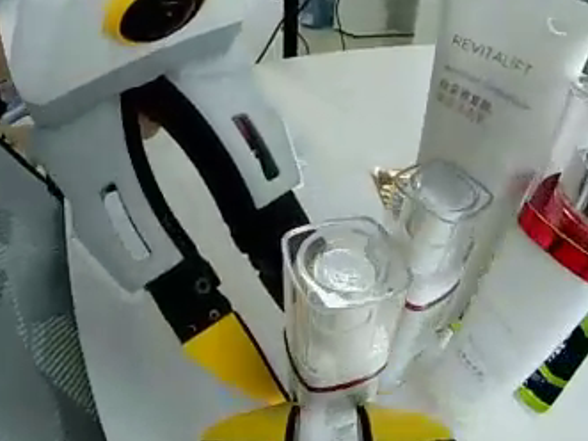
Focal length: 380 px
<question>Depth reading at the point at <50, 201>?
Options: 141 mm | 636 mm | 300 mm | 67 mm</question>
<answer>300 mm</answer>
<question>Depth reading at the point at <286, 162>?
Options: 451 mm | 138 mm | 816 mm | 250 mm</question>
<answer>138 mm</answer>
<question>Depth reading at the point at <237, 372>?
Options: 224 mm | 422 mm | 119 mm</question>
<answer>119 mm</answer>
